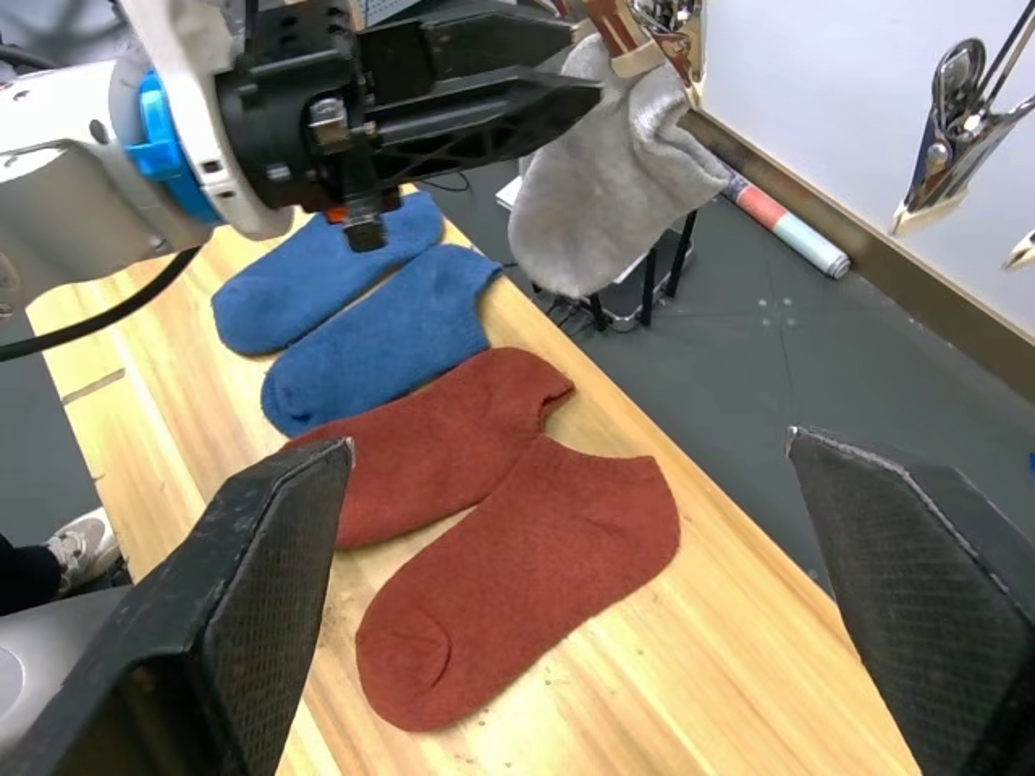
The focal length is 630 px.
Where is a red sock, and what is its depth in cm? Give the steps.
Position in the image: (576, 529)
Edges: (362, 685), (653, 464)
Apparent size = sqrt((653 - 362)**2 + (685 - 464)**2) = 365 px
Actual size ~ 18.8 cm
Distance from the camera = focal length * actual size / apparent size = 630 * 18.8 / 365 = 32.4 cm
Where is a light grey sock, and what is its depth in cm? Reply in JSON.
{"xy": [602, 189], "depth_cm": 26.3}
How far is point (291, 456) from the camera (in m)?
0.088
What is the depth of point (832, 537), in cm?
9.4
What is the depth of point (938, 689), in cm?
6.8
